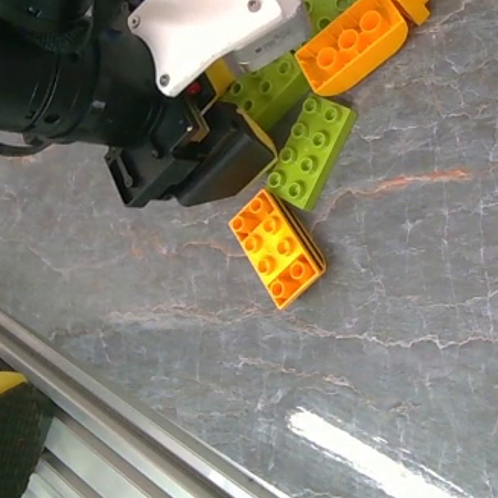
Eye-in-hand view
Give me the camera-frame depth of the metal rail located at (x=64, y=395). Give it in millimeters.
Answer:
423
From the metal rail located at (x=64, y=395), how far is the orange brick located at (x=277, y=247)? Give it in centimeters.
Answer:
21.9
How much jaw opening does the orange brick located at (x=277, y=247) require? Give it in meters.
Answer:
0.036
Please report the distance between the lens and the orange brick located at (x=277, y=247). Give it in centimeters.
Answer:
33.0
